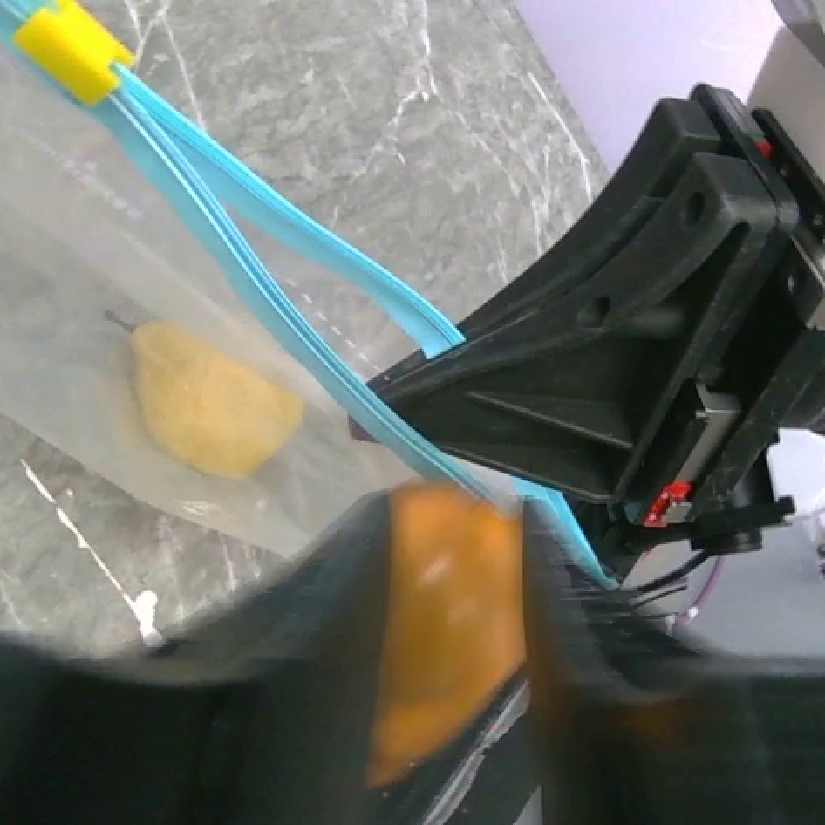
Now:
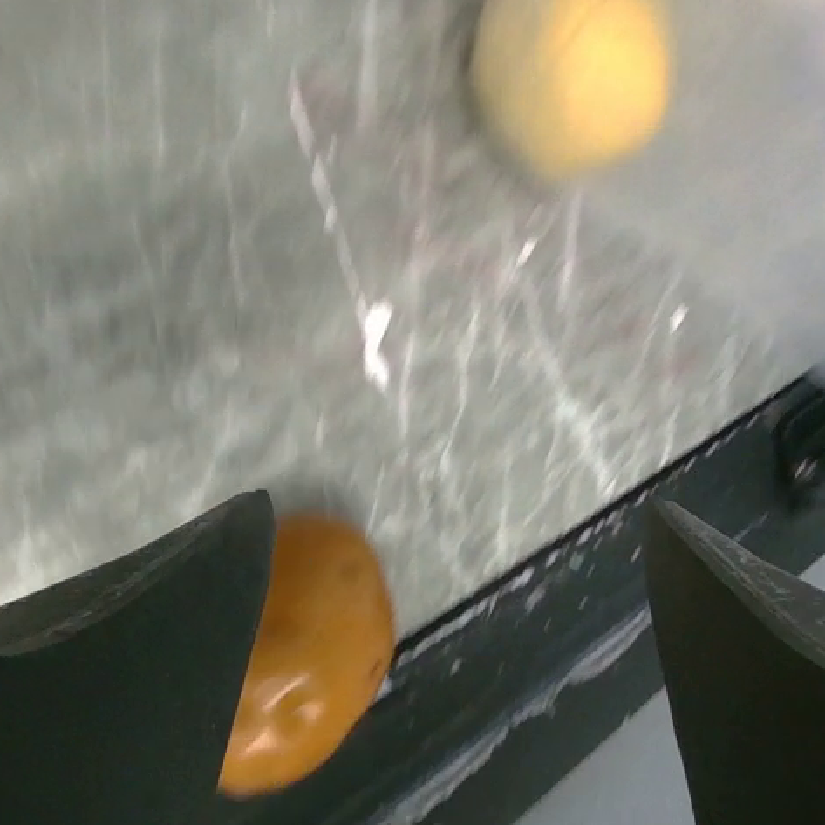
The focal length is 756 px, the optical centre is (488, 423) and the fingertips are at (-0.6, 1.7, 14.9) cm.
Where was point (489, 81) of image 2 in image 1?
[160, 426]
